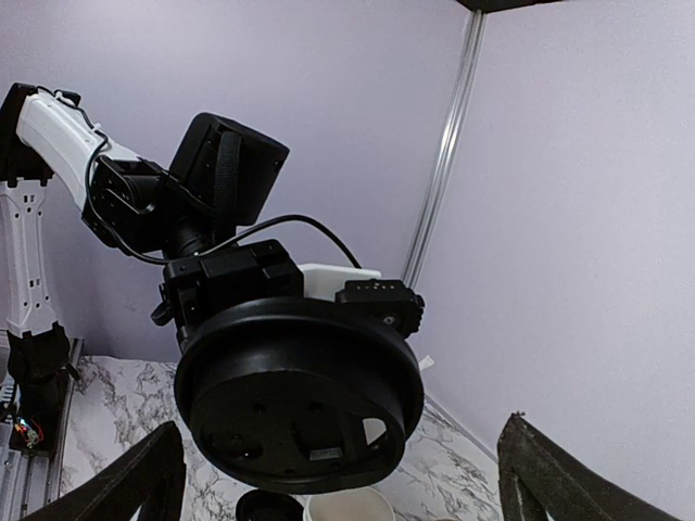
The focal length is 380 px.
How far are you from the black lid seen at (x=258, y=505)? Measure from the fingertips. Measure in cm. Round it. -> 41 centimeters
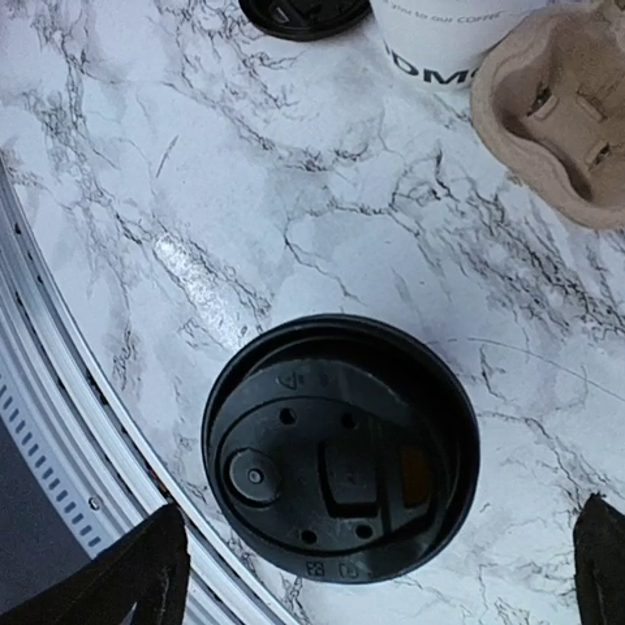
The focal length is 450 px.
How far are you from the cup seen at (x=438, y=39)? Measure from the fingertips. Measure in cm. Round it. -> 19 centimeters
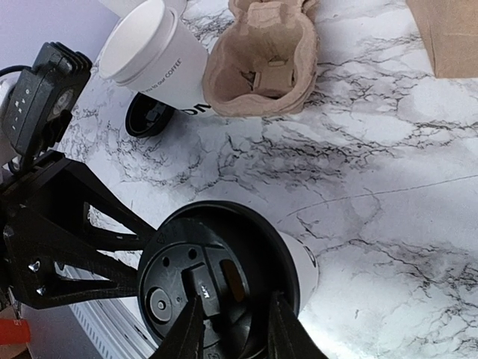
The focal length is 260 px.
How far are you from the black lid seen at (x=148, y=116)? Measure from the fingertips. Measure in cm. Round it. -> 31 centimeters
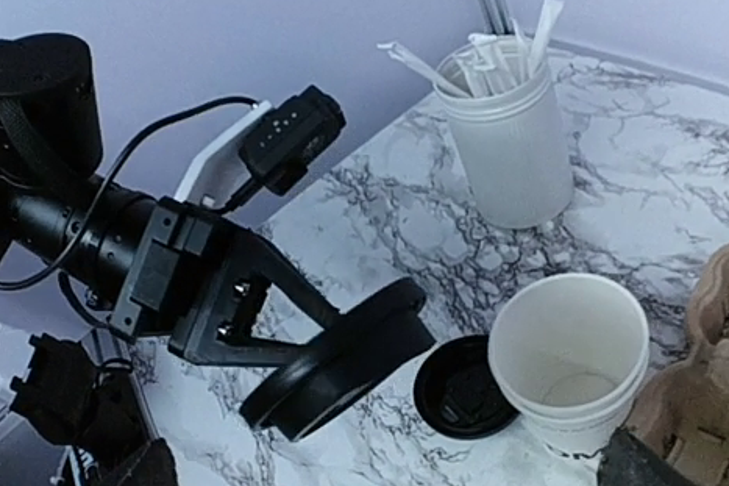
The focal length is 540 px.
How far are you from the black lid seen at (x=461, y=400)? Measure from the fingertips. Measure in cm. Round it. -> 33 centimeters
